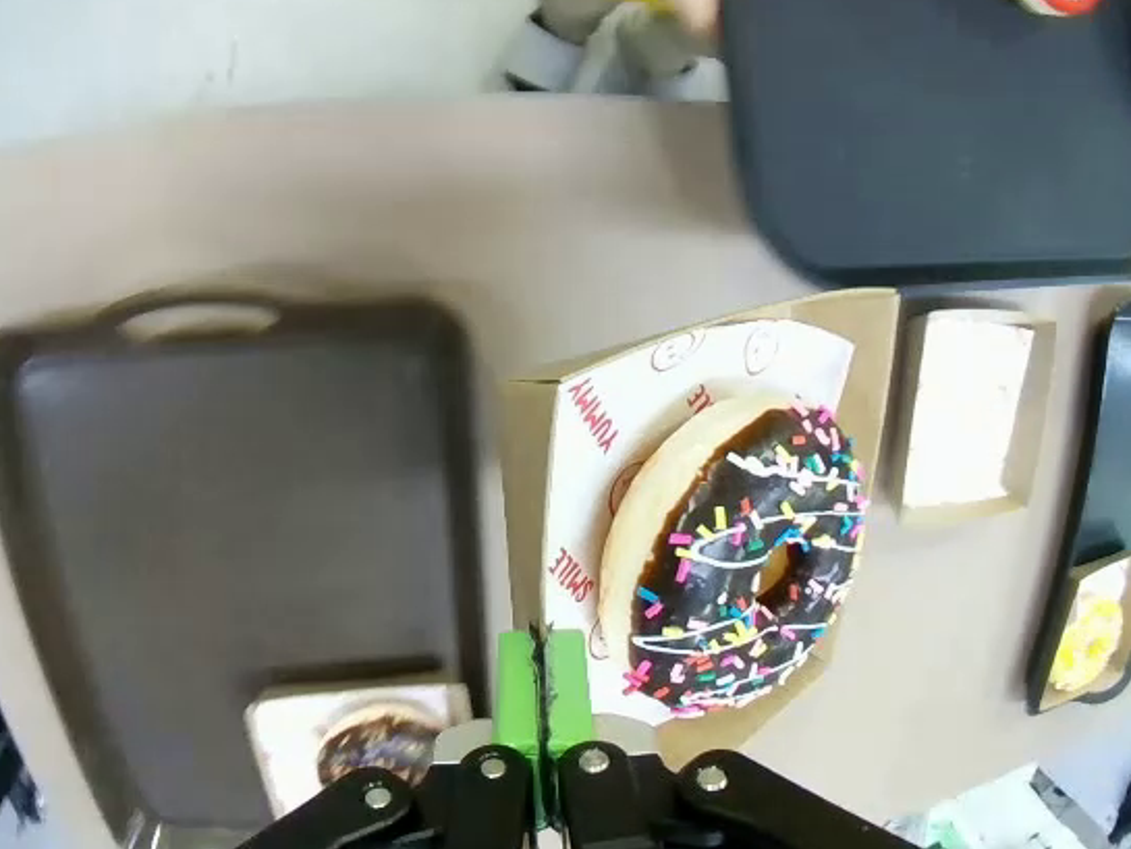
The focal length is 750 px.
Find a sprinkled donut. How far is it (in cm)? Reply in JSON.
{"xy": [754, 486], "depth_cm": 16.6}
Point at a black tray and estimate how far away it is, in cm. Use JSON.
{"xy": [934, 133], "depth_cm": 30.4}
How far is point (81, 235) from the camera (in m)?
0.34
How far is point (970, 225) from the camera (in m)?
0.32
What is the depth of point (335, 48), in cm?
108.0
